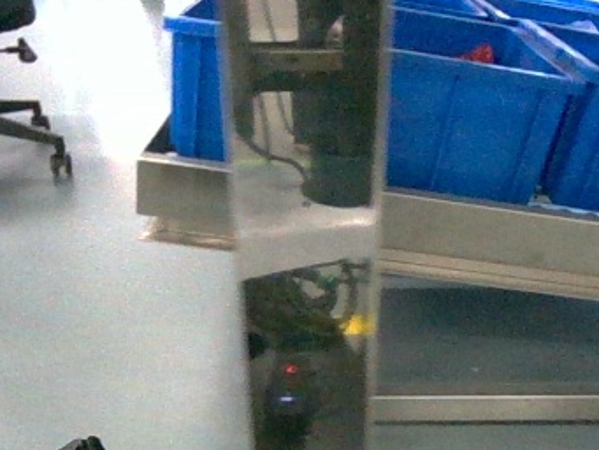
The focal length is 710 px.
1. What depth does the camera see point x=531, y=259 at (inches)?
33.7 in.
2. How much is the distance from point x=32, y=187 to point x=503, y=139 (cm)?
130.7 cm.
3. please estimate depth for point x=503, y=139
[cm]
84.7 cm.
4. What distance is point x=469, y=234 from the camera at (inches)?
33.2 in.
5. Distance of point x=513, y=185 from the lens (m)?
0.872 m.
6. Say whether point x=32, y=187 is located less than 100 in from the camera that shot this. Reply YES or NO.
YES.
